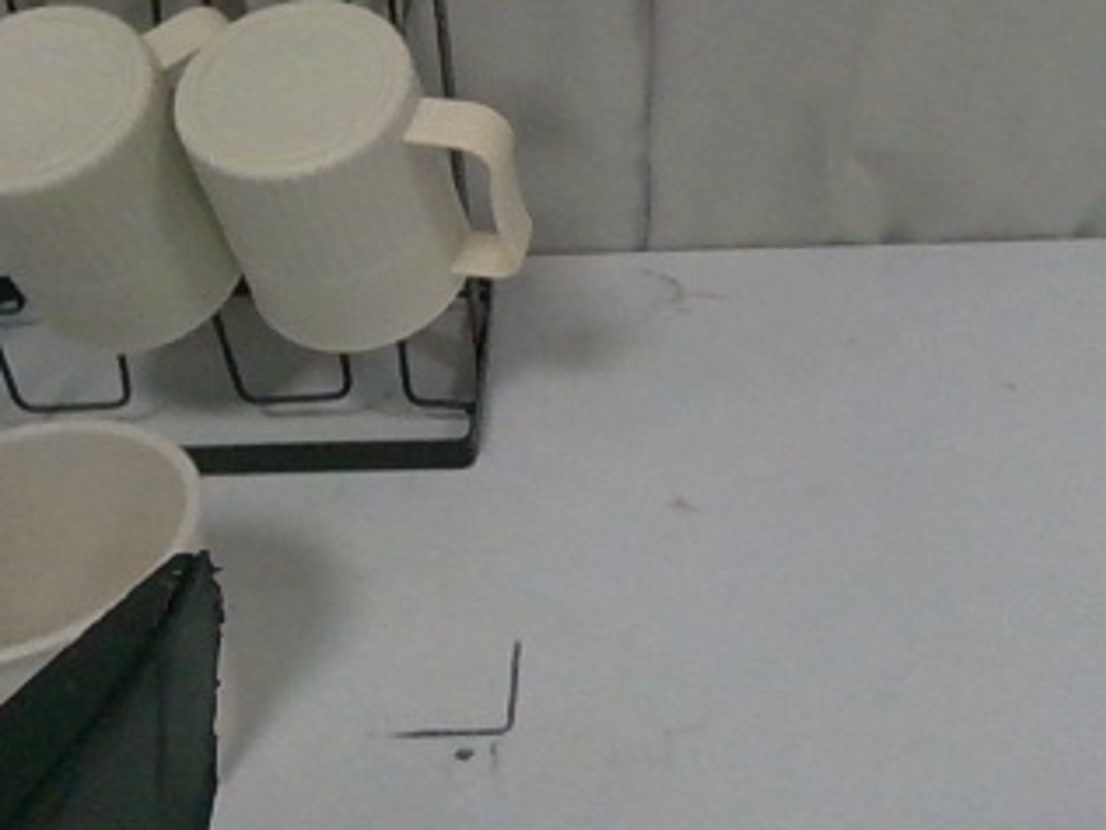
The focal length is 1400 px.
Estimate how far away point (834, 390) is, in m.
0.55
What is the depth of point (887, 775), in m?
0.39
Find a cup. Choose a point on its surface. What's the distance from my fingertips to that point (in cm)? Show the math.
Where the fingertips would meet: at (731, 561), depth: about 10.0 cm
Cup: at (320, 145), depth: about 41.5 cm
Forward = object depth - fingertip depth = 41.5 - 10.0 = 31.5 cm
Right of the fingertips: about -9.8 cm
Down from the fingertips: about -5.3 cm
Distance = sqrt(forward^2 + right^2 + down^2) = sqrt(31.5^2 + (-9.8)^2 + (-5.3)^2) = 33.4 cm
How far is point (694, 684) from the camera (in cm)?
42.5
